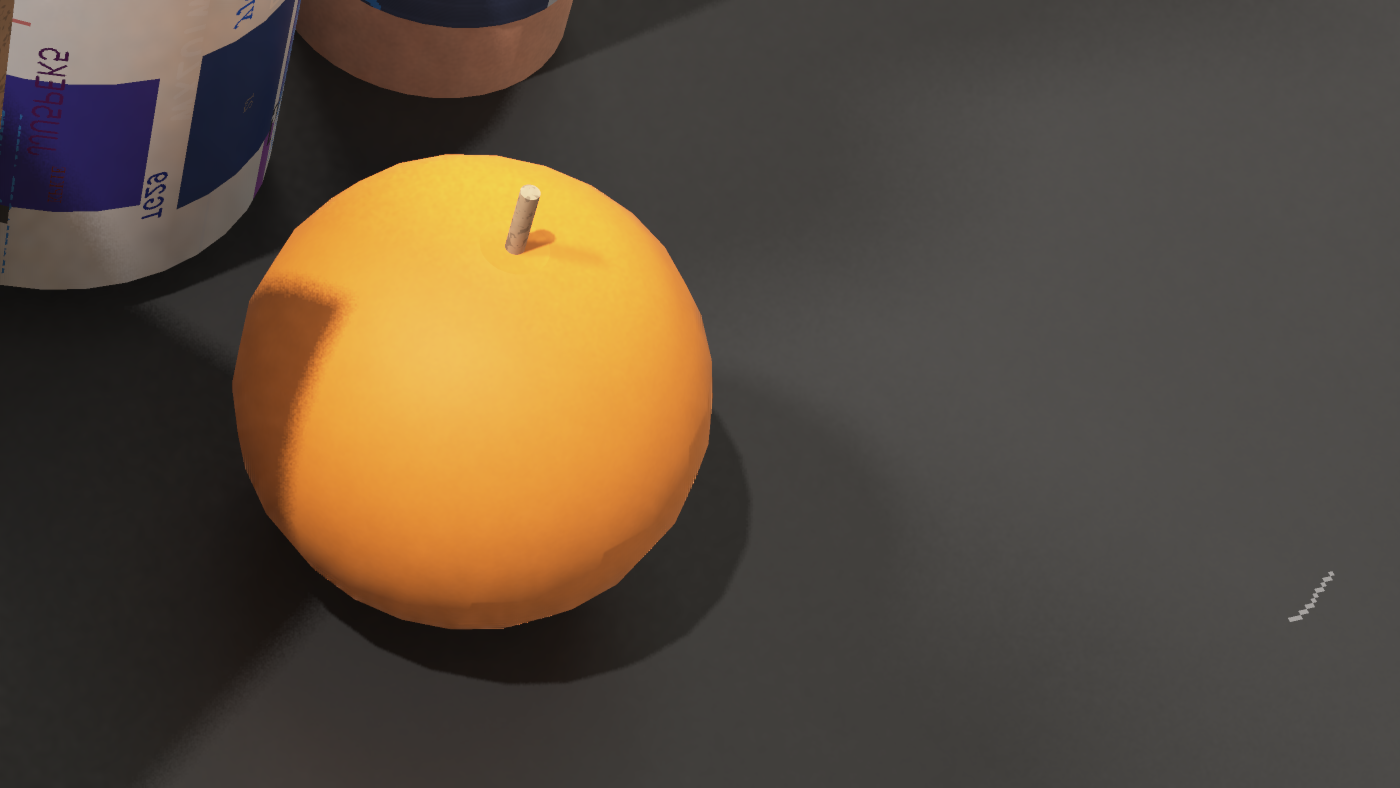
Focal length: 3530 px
**Question:** How do pixel (523, 581) and pixel (294, 56) compare, which is closer to the camera?
**Answer:** pixel (523, 581)

**Question:** How do pixel (1027, 227) and pixel (437, 426) compare, which is closer to the camera?
**Answer:** pixel (437, 426)

**Question:** How do pixel (106, 30) and pixel (1345, 132) compare, which is closer to the camera?
**Answer:** pixel (106, 30)

**Question:** Is it more than 20 cm from the camera to pixel (755, 398)? Answer yes or no.
**Answer:** yes

**Question:** Estimate, in the real 3D scene, the distance from pixel (523, 581) to pixel (755, 398). (Unit: cm) Leave out the unit.
**Answer:** 7.6

**Question:** How far off is pixel (294, 56) from pixel (106, 30)? (Unit: cm) Leave out the unit.
**Answer:** 8.4

